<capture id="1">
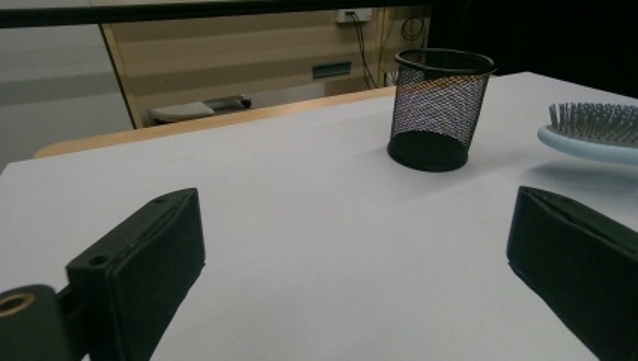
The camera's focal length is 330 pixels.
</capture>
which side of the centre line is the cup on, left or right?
Right.

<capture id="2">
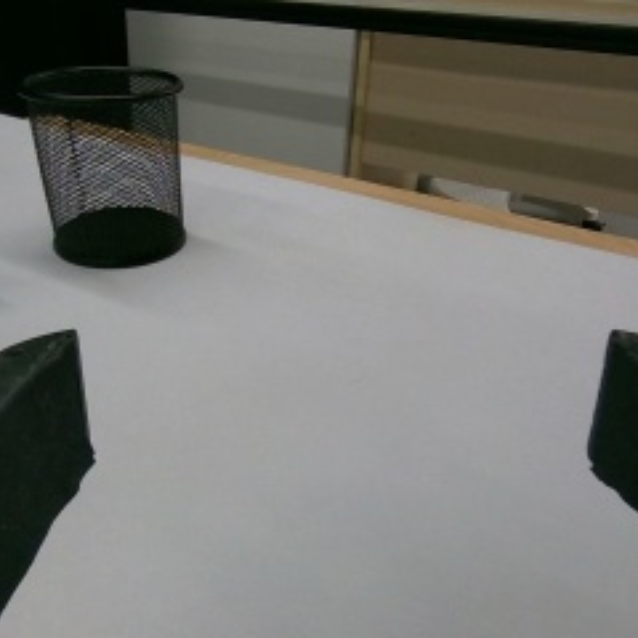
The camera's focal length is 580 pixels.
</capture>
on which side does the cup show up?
Left.

